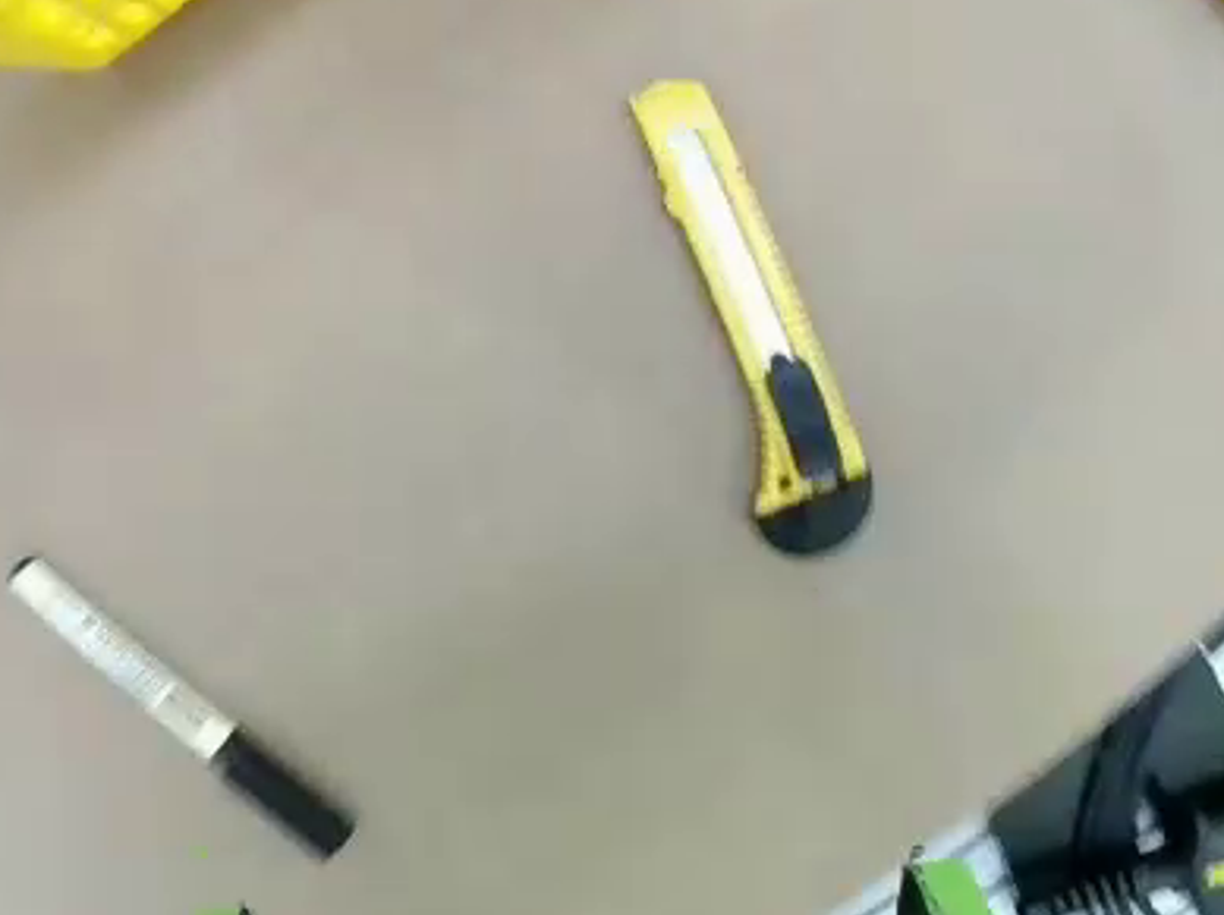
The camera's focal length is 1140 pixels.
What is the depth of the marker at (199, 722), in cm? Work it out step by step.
Physical size ~ 13.8 cm
Edges: (16, 567), (342, 844)
Size in pixels = sqrt((342 - 16)**2 + (844 - 567)**2) = 428 px
Depth = focal length * physical size / size in pixels = 1140 * 13.8 / 428 = 36.8 cm
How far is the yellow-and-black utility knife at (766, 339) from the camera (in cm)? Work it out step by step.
Physical size ~ 14.4 cm
Edges: (690, 83), (829, 550)
Size in pixels = sqrt((829 - 690)**2 + (550 - 83)**2) = 487 px
Depth = focal length * physical size / size in pixels = 1140 * 14.4 / 487 = 33.7 cm
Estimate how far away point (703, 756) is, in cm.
35.1
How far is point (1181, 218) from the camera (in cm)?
31.4
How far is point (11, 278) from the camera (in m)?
0.332
